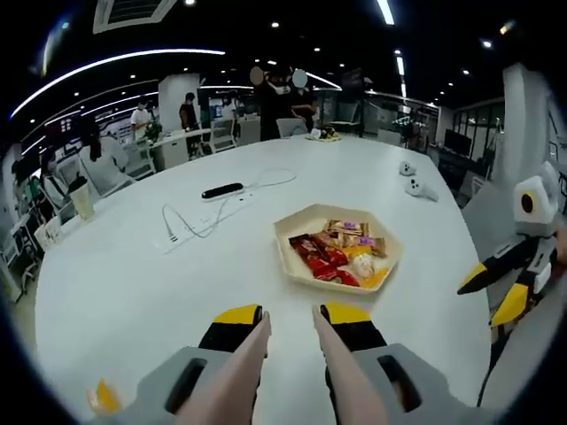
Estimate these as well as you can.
Depth of the point at (403, 99) from the viewer? Answer in a sentence. -> The point at (403, 99) sits about 374.7 centimeters away.
Need the farther of the point at (193, 166) and the point at (285, 126) from the camera. Tell me briefly. -> The point at (285, 126), I'd say.
the depth at the point at (143, 181)? Tell me briefly. -> About 63.2 centimeters from the camera.
What's the straight distance from the point at (193, 166) over to the point at (403, 99)? Tell me briefly. -> Somewhere around 564.7 centimeters.
